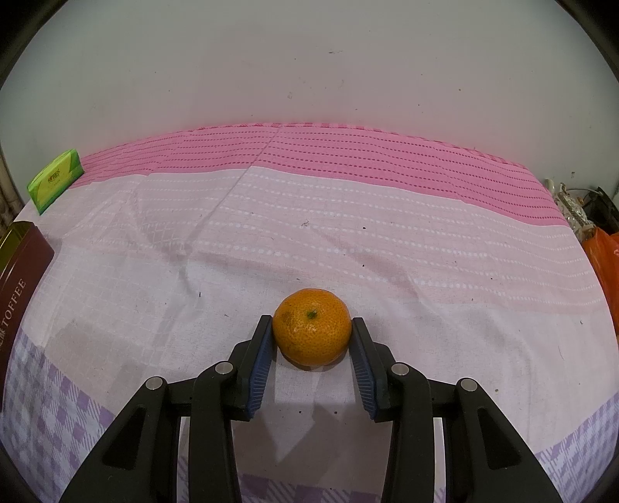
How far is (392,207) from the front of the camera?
0.20 m

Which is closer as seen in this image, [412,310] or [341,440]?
[341,440]

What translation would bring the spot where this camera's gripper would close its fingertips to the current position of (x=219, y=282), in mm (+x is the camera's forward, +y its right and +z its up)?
(9, -57, 24)

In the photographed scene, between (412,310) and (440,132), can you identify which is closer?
(412,310)

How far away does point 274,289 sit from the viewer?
13.7cm

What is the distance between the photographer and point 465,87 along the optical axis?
23.0cm

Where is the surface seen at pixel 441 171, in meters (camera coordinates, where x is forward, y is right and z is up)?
(0.245, 0.160, 0.109)

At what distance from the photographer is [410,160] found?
257 mm

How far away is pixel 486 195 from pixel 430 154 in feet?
0.31

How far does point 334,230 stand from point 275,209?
0.05 m

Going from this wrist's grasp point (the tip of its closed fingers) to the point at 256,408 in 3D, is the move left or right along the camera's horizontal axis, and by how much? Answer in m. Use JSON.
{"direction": "left", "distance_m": 0.020}

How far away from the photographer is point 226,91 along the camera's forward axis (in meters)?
0.29

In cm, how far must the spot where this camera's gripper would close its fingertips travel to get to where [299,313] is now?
2.9

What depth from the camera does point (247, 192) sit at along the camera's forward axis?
200 mm

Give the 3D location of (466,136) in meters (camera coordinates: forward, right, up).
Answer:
(0.286, 0.254, 0.203)

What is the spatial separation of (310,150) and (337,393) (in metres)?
0.25

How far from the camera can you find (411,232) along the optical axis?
0.580ft

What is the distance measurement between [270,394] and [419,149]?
324mm

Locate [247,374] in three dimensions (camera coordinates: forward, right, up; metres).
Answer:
(0.074, -0.022, -0.039)

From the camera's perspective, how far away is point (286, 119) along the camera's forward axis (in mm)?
320

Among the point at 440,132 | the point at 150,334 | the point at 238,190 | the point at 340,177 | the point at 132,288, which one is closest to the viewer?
the point at 150,334

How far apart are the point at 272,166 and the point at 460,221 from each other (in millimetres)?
195

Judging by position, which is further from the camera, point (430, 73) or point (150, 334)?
point (430, 73)

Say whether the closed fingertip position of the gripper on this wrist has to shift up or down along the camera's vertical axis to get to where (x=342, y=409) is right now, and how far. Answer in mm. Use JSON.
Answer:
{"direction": "down", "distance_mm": 34}

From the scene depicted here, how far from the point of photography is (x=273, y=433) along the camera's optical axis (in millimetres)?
89

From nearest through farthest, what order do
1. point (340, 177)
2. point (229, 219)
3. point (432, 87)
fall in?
1. point (229, 219)
2. point (340, 177)
3. point (432, 87)

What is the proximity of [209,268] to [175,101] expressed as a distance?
14.06 inches
